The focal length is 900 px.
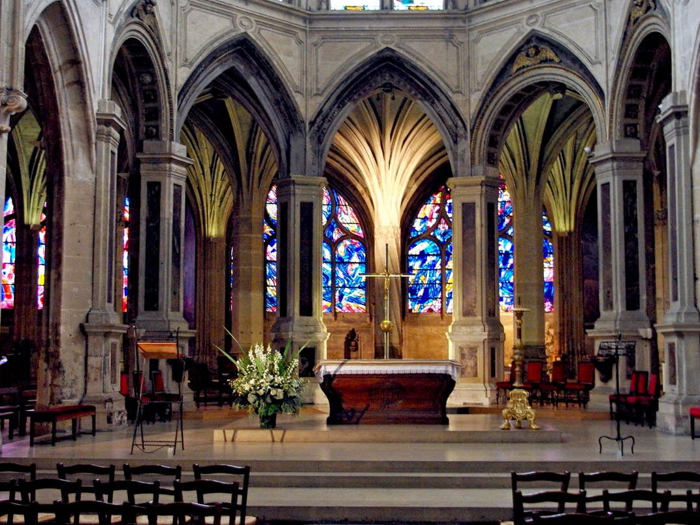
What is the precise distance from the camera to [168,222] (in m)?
15.9

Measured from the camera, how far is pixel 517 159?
22.3 metres

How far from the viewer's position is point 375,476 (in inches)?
350

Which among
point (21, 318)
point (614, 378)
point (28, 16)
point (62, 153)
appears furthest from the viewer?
point (21, 318)

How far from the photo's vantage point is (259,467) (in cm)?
938

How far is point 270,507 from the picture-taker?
7785 millimetres

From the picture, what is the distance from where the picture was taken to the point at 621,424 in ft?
44.5

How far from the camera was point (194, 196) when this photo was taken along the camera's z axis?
24.7 metres

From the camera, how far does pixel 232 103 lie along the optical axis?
20.9 metres

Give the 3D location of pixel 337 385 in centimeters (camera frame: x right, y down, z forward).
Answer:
(-17, 169, 1242)

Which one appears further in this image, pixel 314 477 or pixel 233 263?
pixel 233 263

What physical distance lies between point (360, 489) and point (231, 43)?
34.9 feet

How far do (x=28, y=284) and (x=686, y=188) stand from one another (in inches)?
634

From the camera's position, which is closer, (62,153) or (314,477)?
(314,477)

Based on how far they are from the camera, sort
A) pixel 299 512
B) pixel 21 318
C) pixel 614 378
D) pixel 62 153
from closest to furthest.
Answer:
pixel 299 512
pixel 62 153
pixel 614 378
pixel 21 318

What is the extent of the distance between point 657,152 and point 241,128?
31.6ft

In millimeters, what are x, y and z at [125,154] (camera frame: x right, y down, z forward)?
(-5280, -2544, 21351)

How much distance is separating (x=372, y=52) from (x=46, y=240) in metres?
8.15

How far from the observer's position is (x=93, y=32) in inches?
491

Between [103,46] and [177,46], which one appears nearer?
[103,46]

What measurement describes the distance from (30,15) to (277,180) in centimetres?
832

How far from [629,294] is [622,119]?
3039 mm

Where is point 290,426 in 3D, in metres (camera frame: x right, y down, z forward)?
(-0.82, 2.24, 12.38)
